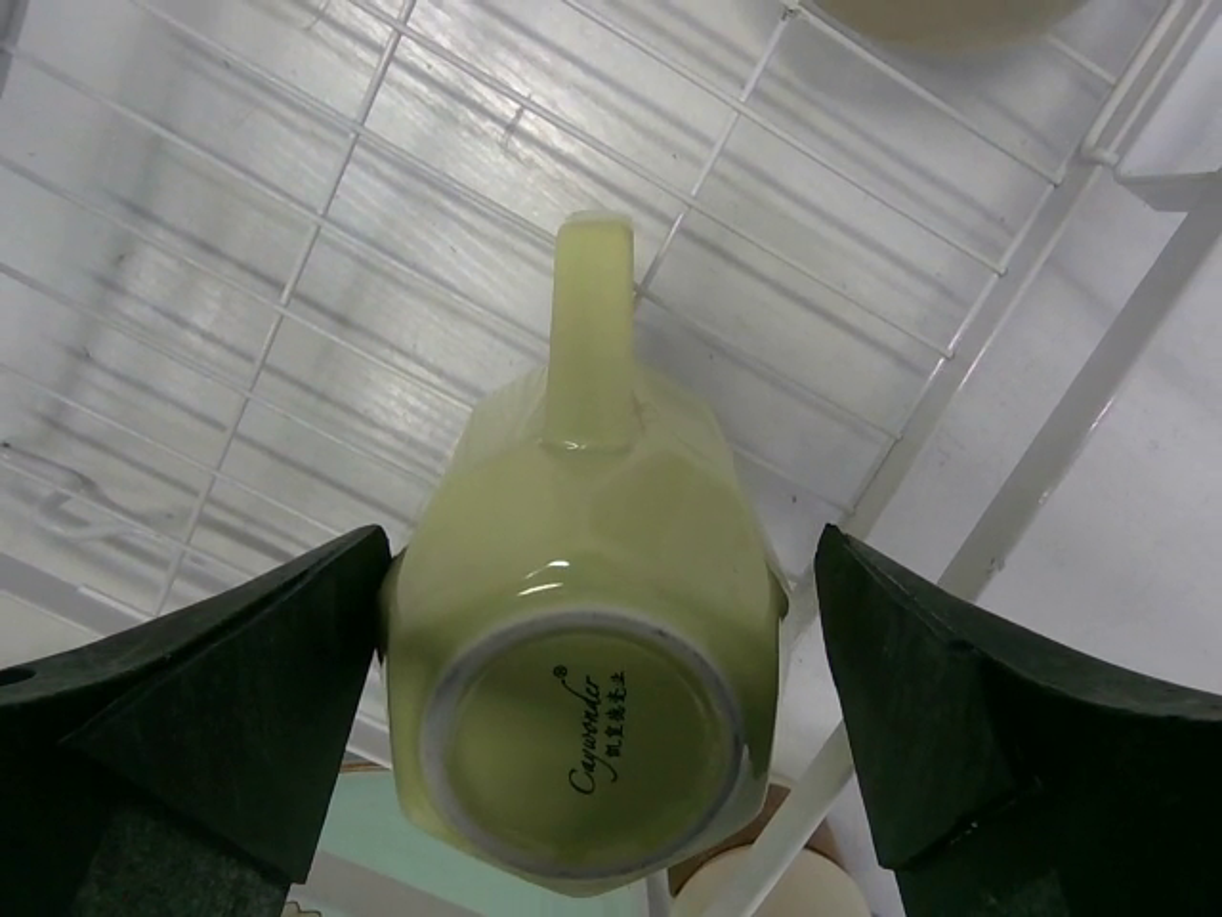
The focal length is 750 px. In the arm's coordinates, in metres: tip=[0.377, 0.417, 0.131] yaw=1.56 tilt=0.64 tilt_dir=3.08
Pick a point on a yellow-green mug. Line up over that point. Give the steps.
Yellow-green mug: pixel (583, 600)
Where the gripper would land: (599, 547)
Offset right in the image ≈ -0.002 m
Offset up in the image ≈ 0.009 m (as if seen from straight overhead; perspective puts the point's pixel below the landing spot)
Image right, in the arm's axes = (cos(yaw), sin(yaw)) = (cos(1.56), sin(1.56)) = (0.011, 1.000)
Image up, in the arm's axes = (-sin(yaw), cos(yaw)) = (-1.000, 0.011)
Move = offset right · image right + offset up · image up = -0.002 · (0.011, 1.000) + 0.009 · (-1.000, 0.011) = (-0.009, -0.002) m
Goal = tip + move = (0.377, 0.417) + (-0.009, -0.002) = (0.368, 0.415) m
Length of the move = √((-0.009)² + (-0.002)²) = 0.009 m
Lined up already (within 0.02 m)? 0.009 < 0.02, so yes
